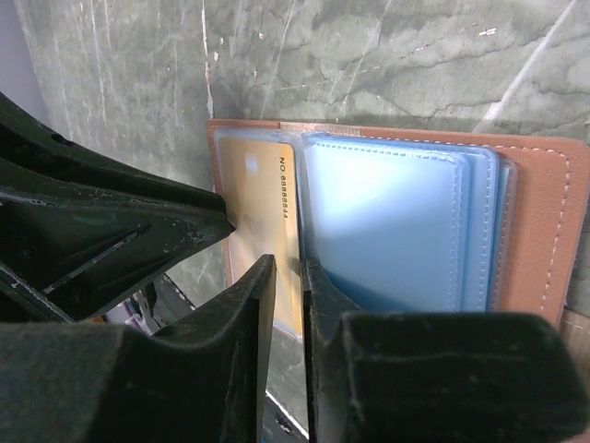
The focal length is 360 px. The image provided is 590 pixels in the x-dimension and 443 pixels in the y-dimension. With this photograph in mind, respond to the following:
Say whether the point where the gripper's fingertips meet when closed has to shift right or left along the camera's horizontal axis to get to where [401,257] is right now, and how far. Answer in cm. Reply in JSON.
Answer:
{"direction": "right", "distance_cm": 3.2}

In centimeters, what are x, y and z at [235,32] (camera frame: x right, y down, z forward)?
(-2.8, -7.7, 15.0)

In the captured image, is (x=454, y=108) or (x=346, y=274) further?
(x=346, y=274)

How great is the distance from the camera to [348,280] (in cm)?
12.8

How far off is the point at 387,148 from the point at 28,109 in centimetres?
63.9

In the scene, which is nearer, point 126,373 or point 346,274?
point 126,373

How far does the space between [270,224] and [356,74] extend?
7.2 centimetres

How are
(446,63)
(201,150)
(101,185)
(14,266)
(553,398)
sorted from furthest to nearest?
(201,150)
(101,185)
(14,266)
(446,63)
(553,398)

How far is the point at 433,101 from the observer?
9.6cm

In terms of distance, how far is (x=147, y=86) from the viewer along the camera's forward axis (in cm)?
23.5

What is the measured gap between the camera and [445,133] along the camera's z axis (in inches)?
3.79

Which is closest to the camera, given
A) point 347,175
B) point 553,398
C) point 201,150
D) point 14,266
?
point 553,398

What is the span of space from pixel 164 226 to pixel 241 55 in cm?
8.1

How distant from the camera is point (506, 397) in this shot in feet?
0.10

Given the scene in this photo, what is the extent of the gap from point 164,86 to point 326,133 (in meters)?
0.14

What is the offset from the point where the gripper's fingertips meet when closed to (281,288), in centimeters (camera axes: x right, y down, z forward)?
(-0.6, 1.5, 1.5)

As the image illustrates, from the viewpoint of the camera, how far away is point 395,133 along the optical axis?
0.351 ft

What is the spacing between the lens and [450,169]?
88 mm

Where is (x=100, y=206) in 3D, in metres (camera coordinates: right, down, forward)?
(-0.080, -0.005, 0.143)

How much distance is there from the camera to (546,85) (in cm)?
7.7

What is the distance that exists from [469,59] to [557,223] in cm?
4.3

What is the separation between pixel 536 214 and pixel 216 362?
0.255 feet

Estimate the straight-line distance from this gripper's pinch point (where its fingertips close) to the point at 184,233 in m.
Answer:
0.05

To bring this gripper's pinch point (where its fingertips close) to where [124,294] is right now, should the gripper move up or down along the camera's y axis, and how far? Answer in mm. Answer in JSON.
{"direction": "down", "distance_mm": 19}

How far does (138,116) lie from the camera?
0.26 m

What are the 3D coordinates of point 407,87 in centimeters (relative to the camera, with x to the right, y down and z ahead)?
(2.9, -3.7, 10.1)

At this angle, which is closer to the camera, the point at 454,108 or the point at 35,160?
the point at 454,108
